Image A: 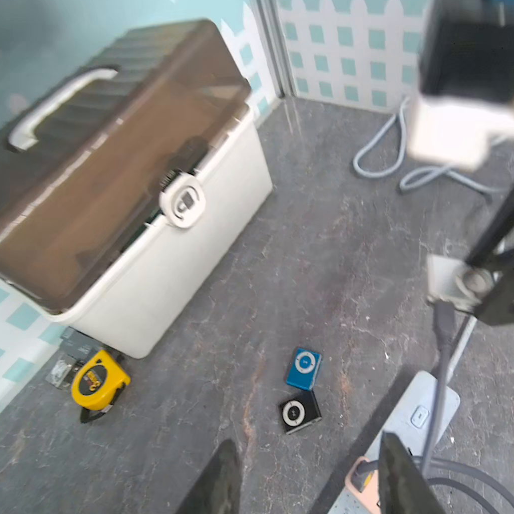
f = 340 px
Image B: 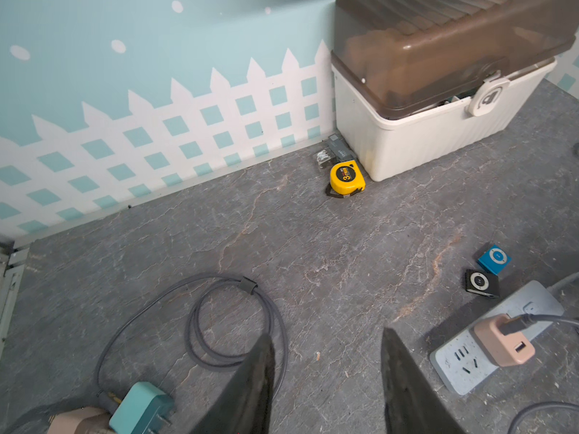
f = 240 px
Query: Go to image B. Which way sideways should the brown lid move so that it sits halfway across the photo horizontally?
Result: Left
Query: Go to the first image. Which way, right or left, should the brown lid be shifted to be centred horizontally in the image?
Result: Right
